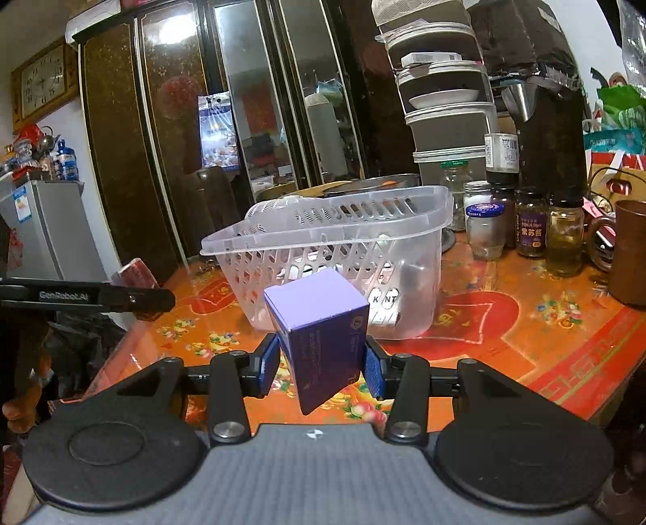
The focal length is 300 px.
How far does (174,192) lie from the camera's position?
1197 mm

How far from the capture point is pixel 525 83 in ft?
1.198

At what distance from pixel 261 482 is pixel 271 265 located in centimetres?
28.0

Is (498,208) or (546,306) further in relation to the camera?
(498,208)

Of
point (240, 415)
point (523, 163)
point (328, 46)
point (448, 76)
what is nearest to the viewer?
point (240, 415)

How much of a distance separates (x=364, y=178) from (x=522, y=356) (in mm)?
1293

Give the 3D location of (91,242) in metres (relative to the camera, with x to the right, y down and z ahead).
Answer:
(-1.479, -0.179, 1.530)

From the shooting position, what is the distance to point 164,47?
967 millimetres

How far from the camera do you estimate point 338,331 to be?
4.50 inches

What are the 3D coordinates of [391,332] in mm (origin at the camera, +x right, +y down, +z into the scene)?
(73, 65, 300)

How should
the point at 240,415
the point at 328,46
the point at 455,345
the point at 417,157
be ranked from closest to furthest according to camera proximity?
the point at 240,415, the point at 455,345, the point at 417,157, the point at 328,46

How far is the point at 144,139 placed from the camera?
1084mm

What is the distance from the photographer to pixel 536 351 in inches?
8.80

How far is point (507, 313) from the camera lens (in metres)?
0.291

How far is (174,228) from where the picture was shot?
4.079 feet

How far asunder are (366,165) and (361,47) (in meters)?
0.628

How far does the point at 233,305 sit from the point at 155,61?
50.57 inches

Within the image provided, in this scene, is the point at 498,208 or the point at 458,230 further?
the point at 458,230

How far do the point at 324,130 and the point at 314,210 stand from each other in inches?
39.59

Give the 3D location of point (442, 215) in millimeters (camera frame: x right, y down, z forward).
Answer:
(104, -46, 239)

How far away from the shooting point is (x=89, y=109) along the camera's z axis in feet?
3.089

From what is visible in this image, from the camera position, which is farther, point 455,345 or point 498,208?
point 498,208

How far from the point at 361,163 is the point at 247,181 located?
0.543 meters
